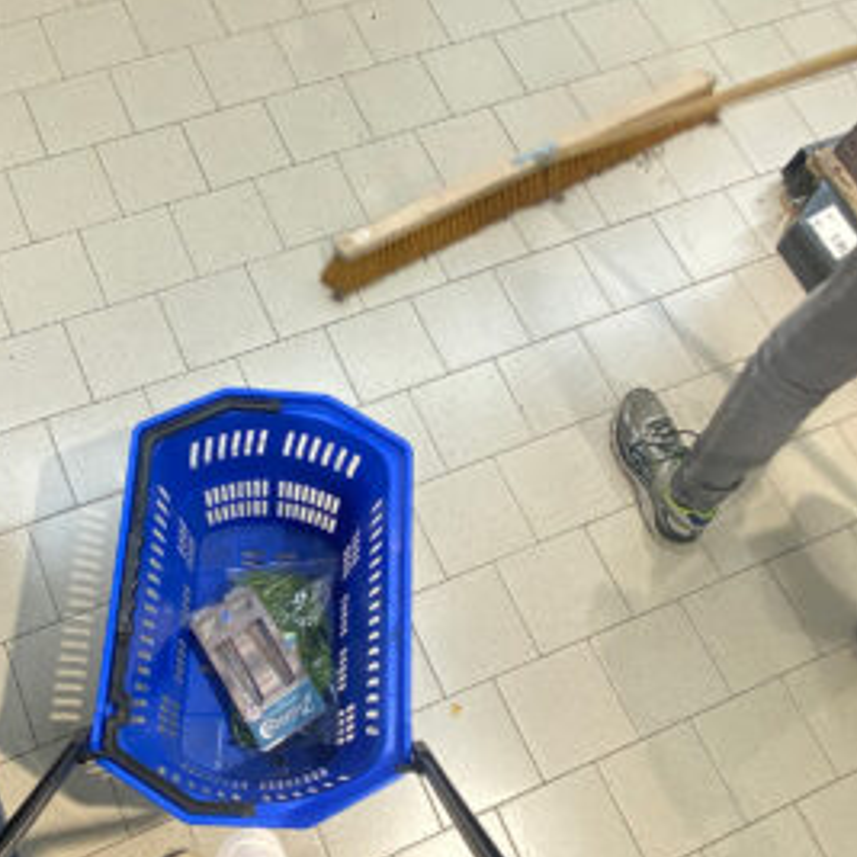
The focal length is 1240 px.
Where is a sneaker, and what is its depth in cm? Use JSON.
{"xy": [656, 467], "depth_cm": 162.1}
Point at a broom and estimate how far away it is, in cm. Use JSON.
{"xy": [588, 158], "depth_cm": 177.0}
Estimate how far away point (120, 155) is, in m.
1.774
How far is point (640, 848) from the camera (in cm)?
146.7
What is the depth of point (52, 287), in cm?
167.6
